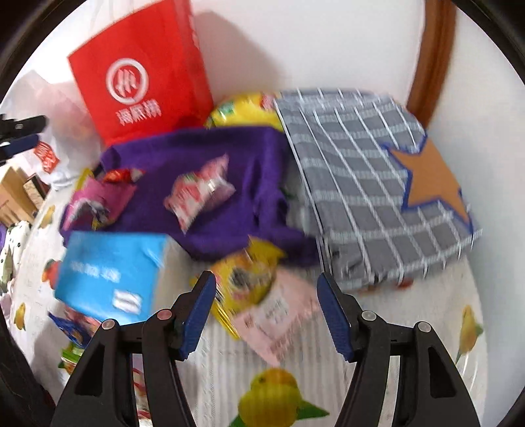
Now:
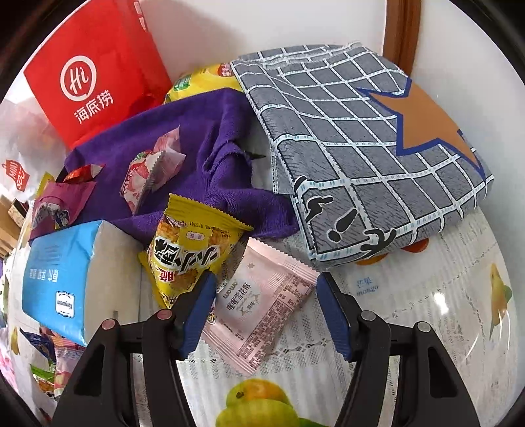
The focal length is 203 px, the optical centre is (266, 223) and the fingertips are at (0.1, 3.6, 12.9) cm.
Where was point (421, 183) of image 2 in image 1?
[415, 236]
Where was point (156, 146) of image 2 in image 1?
[205, 170]
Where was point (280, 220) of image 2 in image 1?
[307, 254]
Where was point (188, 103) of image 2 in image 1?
[233, 133]
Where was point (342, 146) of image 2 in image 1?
[359, 202]
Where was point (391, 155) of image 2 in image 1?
[395, 211]
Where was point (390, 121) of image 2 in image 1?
[402, 180]
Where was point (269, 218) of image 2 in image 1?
[301, 254]
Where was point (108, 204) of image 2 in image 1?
[153, 213]
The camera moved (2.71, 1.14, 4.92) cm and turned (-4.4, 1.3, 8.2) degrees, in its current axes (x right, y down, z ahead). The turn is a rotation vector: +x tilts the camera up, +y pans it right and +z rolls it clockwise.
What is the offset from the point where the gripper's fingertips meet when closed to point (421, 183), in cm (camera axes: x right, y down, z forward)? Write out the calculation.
In image 1: (415, 236)
Lens distortion: too large to triangulate
Depth ≈ 13.5 cm
Right of the camera ≈ 13.4 cm
Down from the camera ≈ -3.4 cm
From the fingertips = (right, down, depth) − fingertips = (13.4, -3.4, 13.5) − (0.1, 3.6, 12.9) = (13.3, -7.0, 0.6) cm
Between the fingers? no
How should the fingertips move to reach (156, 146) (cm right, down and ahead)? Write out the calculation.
In image 1: (205, 170)
Lens distortion: too large to triangulate
Depth ≈ 17.7 cm
Right of the camera ≈ -11.4 cm
Down from the camera ≈ -8.0 cm
From the fingertips = (right, down, depth) − fingertips = (-11.4, -8.0, 17.7) − (0.1, 3.6, 12.9) = (-11.5, -11.6, 4.8) cm
Between the fingers? no
